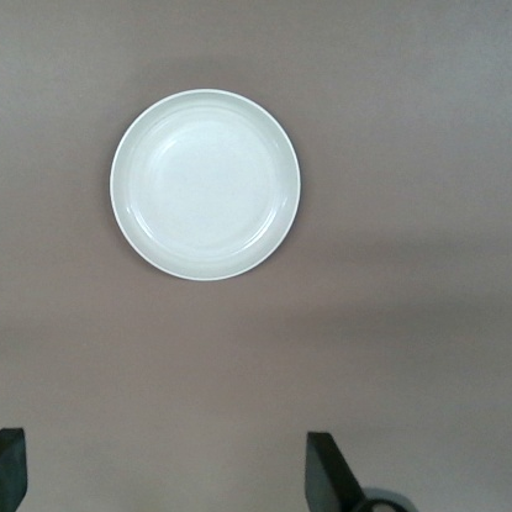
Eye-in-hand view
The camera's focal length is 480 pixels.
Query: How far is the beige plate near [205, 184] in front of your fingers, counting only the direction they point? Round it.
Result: roughly 0.37 meters
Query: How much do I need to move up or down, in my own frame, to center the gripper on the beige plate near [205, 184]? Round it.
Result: up: 0.11 meters
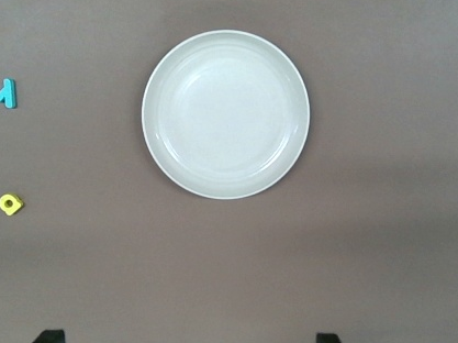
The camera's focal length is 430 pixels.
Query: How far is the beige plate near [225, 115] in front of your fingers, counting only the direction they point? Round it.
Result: roughly 0.37 meters
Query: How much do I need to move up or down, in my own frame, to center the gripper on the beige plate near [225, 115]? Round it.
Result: up: 0.11 meters
